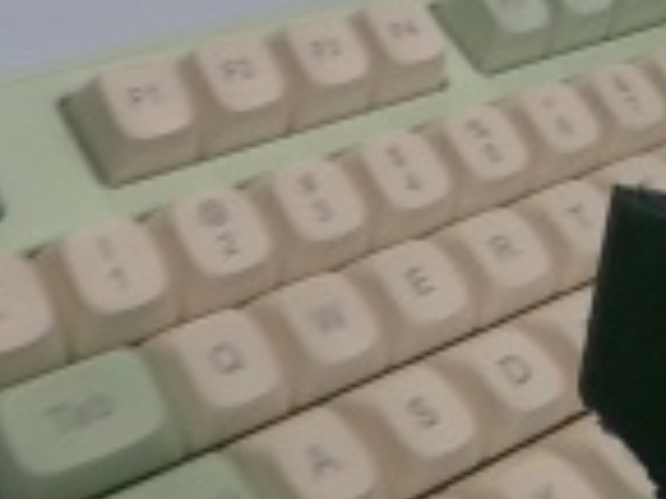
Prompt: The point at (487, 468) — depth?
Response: 15.7 cm.

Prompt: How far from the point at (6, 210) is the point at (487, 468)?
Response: 8.3 cm.

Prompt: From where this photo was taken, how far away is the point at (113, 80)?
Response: 16.1 cm.

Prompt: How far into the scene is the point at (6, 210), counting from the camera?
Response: 15.2 cm.

